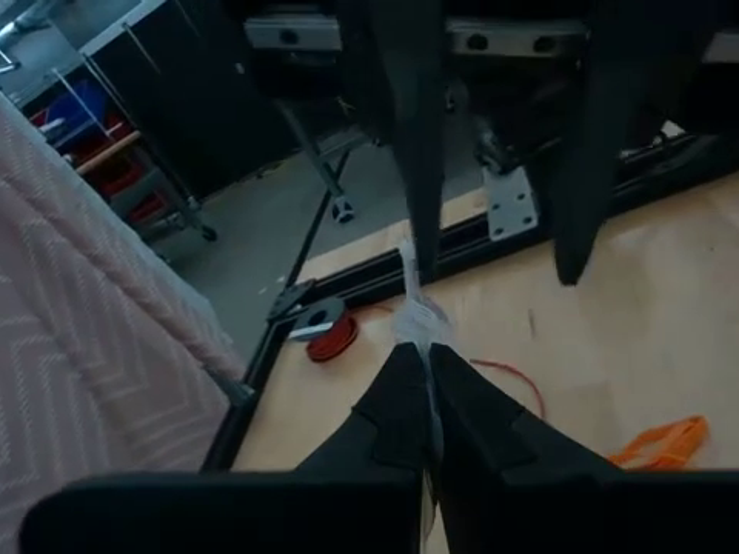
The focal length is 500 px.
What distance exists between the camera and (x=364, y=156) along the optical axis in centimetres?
360.4

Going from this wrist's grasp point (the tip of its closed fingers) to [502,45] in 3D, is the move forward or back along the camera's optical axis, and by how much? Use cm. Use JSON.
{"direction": "forward", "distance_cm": 4.2}

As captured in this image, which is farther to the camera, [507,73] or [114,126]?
[114,126]

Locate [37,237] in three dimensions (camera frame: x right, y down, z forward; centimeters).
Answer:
(-68.1, -8.1, 103.6)

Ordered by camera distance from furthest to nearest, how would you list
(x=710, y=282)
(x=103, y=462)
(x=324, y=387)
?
(x=103, y=462), (x=324, y=387), (x=710, y=282)

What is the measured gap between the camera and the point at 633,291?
38.3 centimetres

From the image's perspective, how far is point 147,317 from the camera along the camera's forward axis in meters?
1.182

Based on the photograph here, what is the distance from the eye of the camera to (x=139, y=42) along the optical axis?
419.3 cm

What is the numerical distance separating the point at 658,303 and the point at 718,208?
117 mm

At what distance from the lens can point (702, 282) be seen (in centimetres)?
35.4

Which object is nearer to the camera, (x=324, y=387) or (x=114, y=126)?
(x=324, y=387)

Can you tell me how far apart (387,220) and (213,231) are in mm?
2004

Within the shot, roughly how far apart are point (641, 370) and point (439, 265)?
0.791ft

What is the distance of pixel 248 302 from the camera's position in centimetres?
266.1

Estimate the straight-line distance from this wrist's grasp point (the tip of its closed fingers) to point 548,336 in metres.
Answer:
0.314

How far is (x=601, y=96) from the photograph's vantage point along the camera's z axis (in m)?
0.117

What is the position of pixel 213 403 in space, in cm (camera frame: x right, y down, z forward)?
(-38.5, 31.4, 123.7)

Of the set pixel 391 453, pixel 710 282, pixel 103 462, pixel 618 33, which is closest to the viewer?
pixel 391 453

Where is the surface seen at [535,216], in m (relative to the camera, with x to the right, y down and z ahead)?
(0.166, -0.061, 0.494)

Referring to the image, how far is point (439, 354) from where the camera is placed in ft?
0.321

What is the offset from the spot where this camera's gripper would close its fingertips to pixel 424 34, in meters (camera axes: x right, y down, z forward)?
(0.000, -0.082, 0.017)

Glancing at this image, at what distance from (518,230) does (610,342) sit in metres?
0.168

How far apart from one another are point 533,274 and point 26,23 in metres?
5.524

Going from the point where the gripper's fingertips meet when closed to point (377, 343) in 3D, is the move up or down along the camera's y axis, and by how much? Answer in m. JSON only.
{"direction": "down", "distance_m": 0.048}

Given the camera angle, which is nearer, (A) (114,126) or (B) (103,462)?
(B) (103,462)

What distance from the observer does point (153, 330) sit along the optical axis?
1175 millimetres

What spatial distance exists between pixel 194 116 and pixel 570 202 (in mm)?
4775
